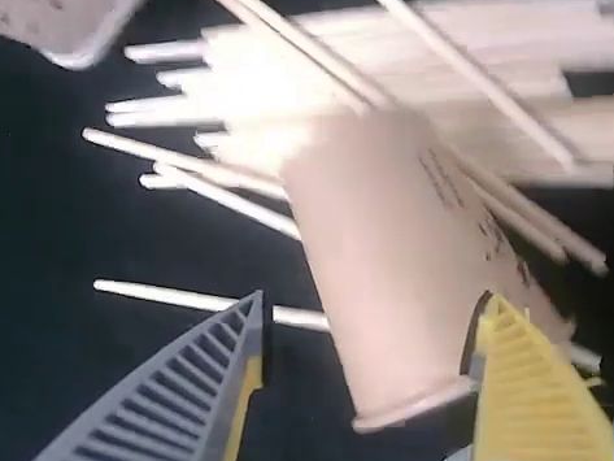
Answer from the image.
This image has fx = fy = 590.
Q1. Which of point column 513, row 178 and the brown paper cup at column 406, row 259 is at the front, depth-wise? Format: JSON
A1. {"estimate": "brown paper cup at column 406, row 259"}

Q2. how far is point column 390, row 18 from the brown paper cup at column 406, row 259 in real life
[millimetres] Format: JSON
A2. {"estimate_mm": 121}

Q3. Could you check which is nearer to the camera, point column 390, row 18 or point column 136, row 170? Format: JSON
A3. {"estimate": "point column 390, row 18"}

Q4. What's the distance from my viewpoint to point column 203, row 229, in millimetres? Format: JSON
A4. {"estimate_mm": 270}

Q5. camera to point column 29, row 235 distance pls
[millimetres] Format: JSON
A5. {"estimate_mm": 306}

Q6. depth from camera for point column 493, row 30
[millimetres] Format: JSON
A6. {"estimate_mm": 224}

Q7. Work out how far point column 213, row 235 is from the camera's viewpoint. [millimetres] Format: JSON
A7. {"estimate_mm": 268}

